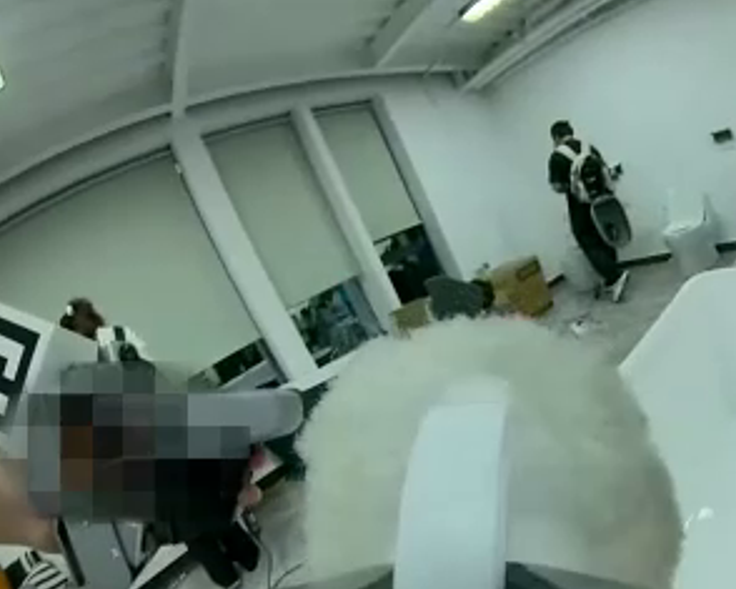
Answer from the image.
The z-distance from the camera to the surface at column 396, row 261 is 3.50 meters.
Between the surface at column 499, row 46 and the surface at column 211, row 81, the more distant from the lens is the surface at column 499, row 46.
The surface at column 341, row 284 has a depth from the camera of 3.17 meters.
As for the surface at column 269, row 427 and the surface at column 471, row 28, the farther away is the surface at column 471, row 28.
